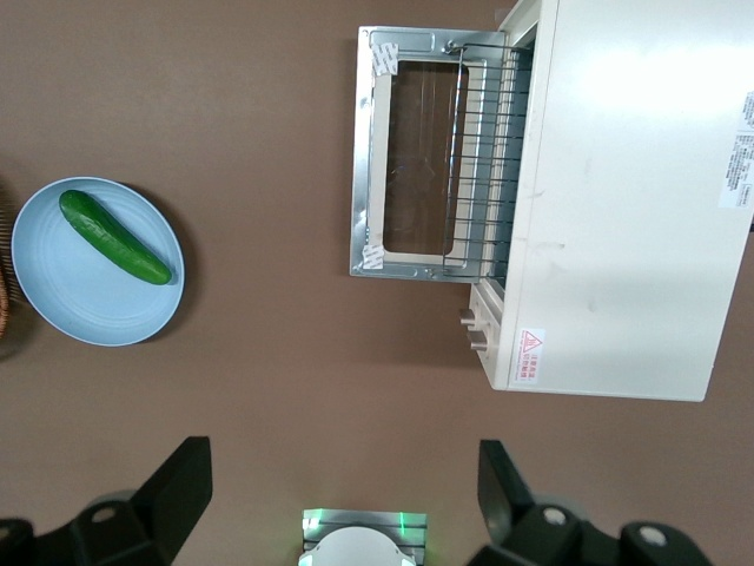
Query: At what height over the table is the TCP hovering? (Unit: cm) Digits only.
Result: 45.8
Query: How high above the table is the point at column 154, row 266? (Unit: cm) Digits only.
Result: 2.9
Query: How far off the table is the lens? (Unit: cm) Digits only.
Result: 59.3
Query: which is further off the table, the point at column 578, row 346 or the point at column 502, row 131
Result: point at column 578, row 346
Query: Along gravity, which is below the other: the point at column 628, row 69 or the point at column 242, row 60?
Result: point at column 242, row 60
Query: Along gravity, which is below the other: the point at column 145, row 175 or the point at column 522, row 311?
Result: point at column 145, row 175
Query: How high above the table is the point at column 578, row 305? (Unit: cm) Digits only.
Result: 20.7
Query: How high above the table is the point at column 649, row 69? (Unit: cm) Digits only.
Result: 20.9
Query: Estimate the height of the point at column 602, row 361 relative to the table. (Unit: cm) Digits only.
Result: 20.6
